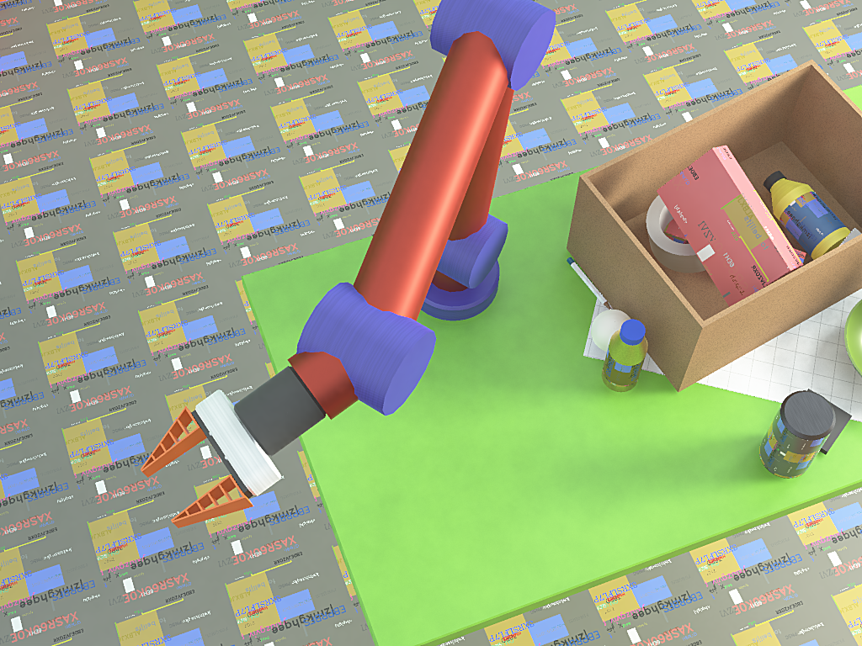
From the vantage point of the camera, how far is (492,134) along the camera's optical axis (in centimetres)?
156.4

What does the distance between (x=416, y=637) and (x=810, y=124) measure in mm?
895

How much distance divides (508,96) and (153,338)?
1.297 meters

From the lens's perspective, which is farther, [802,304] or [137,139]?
[137,139]

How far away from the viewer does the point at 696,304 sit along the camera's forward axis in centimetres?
183.0

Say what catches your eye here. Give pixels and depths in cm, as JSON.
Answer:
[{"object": "box", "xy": [728, 225], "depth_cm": 169.8}, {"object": "bottle", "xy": [805, 215], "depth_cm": 183.7}]

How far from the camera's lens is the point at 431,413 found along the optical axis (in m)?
1.747

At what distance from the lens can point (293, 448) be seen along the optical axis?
251.7 cm

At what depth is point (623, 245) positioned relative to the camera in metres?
1.708

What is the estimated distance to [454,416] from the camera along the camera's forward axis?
1745mm

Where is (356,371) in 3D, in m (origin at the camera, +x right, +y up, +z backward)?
(-0.072, -0.047, -1.304)

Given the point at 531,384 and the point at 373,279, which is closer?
the point at 373,279

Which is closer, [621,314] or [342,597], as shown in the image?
[621,314]

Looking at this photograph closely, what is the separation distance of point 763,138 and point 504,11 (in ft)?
2.080

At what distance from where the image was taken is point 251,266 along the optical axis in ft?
8.909

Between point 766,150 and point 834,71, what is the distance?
1.147 meters

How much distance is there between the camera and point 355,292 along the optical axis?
133.7 cm

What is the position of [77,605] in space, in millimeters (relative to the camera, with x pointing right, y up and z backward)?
(-615, -492, -2363)
